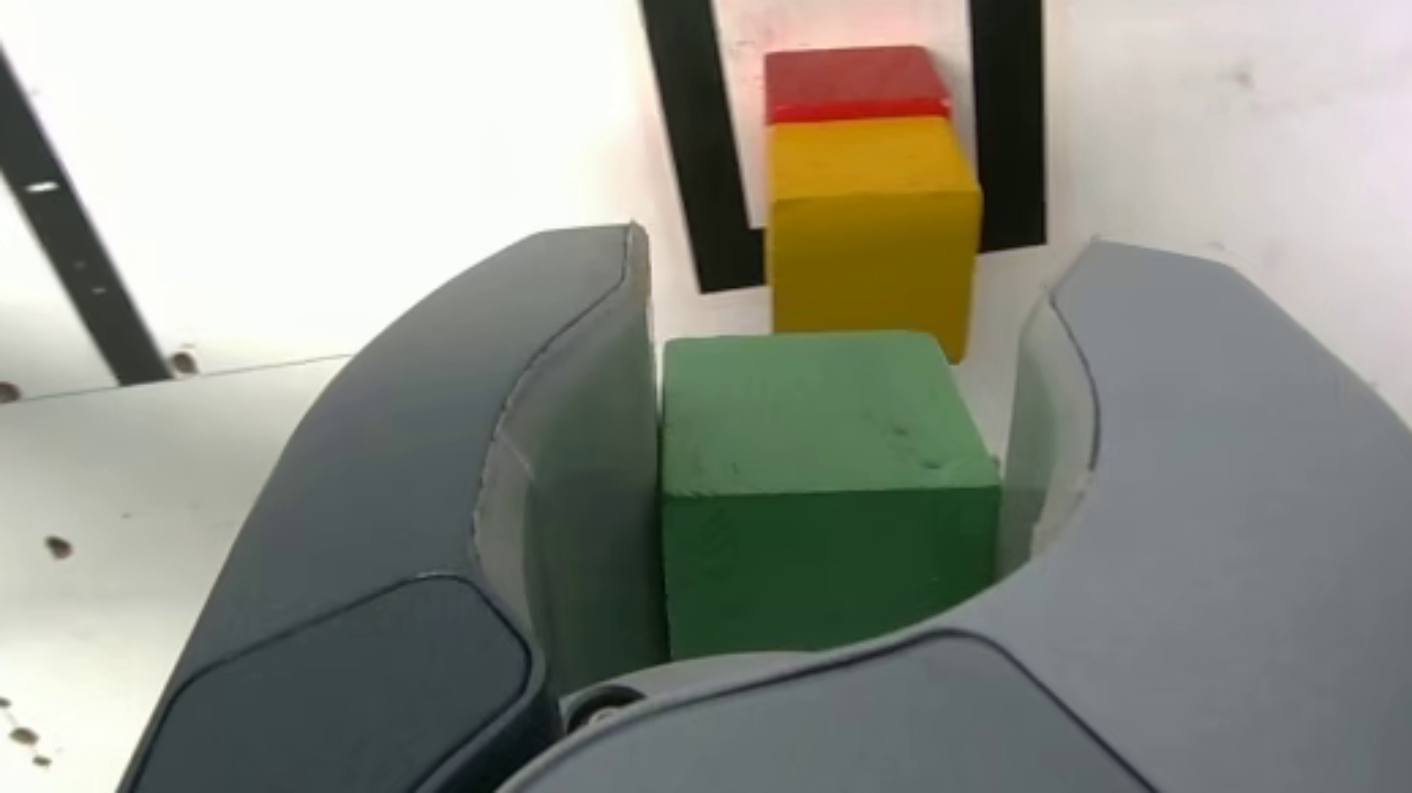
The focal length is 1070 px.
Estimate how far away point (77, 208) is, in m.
0.306
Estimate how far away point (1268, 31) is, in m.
0.259
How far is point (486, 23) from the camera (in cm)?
27.1
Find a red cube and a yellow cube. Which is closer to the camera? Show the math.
Red cube: pixel (851, 83), depth ~ 24.8 cm
Yellow cube: pixel (876, 222), depth ~ 20.6 cm
Compare the depths: 20.6 < 24.8
Closer to the camera: yellow cube
